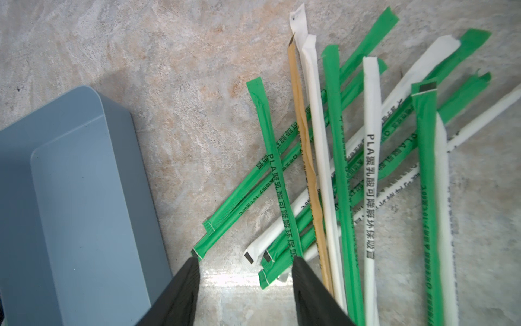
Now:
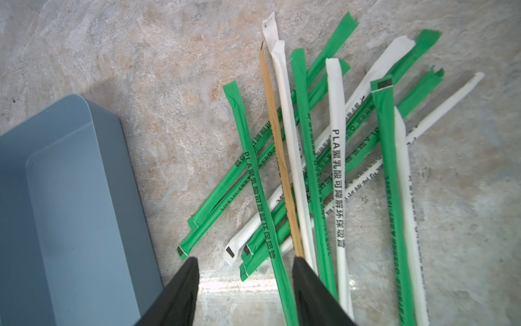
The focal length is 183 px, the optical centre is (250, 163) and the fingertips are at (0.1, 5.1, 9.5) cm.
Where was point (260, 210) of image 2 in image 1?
[284, 216]
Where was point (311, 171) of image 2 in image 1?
[341, 178]
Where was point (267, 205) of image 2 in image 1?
[291, 211]
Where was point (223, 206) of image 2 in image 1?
[242, 209]
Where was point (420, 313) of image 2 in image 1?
out of view
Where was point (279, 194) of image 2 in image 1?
[304, 200]
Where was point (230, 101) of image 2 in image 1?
[253, 99]
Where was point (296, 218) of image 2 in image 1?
[323, 226]
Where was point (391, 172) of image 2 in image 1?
[428, 182]
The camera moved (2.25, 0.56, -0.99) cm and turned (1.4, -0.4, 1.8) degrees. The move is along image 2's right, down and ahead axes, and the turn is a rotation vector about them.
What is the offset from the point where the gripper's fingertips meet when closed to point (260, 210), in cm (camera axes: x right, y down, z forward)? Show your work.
Match in image 1: (284, 216)
Lens distortion: small
With the camera's turn undone = (284, 216) rotated by (-1.4, 0.4, -1.8) degrees = (287, 220)
Disparity in x = 287 - 260 = 27 px
Pixels from centre = 287 - 250 = 37 px
Depth = (focal length * move right - pixels from centre * move ahead) / disparity = (183 * 2.25 - 37 * (-0.99)) / 27 = (411.75 - (-36.63)) / 27 = 448.38 / 27 = 16.6 cm
Right of the camera ~ 0.9 cm
Down from the camera ~ 4.0 cm
Offset = (right, down, depth) - fingertips = (0.9, 4.0, 16.6) - (0.1, 5.1, 9.5) = (0.8, -1.1, 7.1) cm
Would closing now pinch that exact spot? no
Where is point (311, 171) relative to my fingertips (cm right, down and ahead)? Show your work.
Match in image 1: (341, 178)
Lens distortion: small
With the camera's turn undone = (341, 178) rotated by (-1.4, 0.4, -1.8) degrees = (343, 180)
Disparity in x = 343 - 311 = 32 px
Pixels from centre = 343 - 250 = 93 px
Depth = (focal length * move right - pixels from centre * move ahead) / disparity = (183 * 2.25 - 93 * (-0.99)) / 32 = (411.75 - (-92.07)) / 32 = 503.82 / 32 = 15.7 cm
Right of the camera = (x - centre x) * depth / focal length = (311 - 250) * 15.7 / 183 = 5.2 cm
Down from the camera = (y - centre y) * depth / focal length = (171 - 163) * 15.7 / 183 = 0.7 cm
Offset = (right, down, depth) - fingertips = (5.2, 0.7, 15.7) - (0.1, 5.1, 9.5) = (5.1, -4.4, 6.2) cm
Would closing now pinch that exact spot? no
